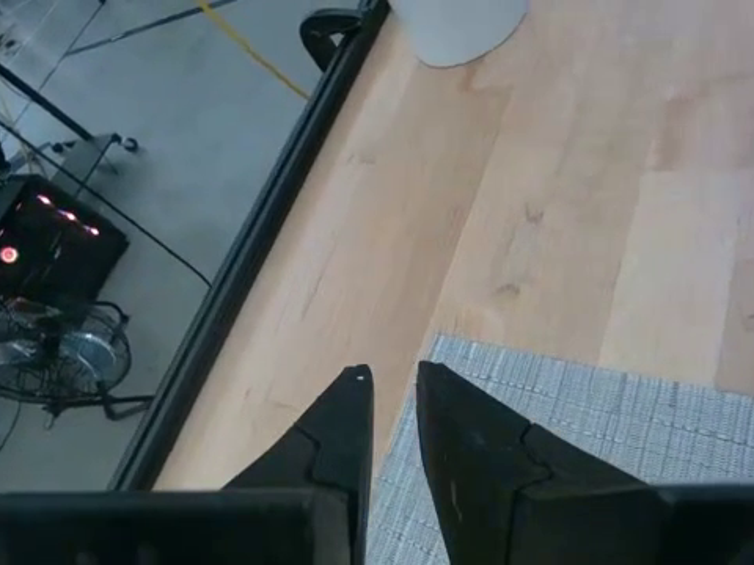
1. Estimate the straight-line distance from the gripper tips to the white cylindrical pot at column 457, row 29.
Around 0.343 m
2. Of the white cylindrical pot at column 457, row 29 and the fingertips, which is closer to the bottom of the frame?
The fingertips
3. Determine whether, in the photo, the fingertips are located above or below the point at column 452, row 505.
Above
